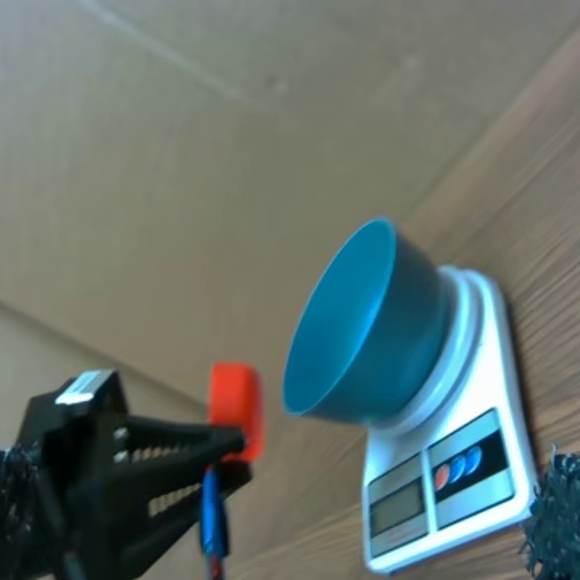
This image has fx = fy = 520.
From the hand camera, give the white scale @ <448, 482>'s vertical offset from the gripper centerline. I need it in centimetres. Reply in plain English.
Just 17.6 cm down.

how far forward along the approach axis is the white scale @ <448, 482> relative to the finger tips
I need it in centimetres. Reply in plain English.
Looks like 17.6 cm.

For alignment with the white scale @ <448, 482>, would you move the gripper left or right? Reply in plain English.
Right, I think.

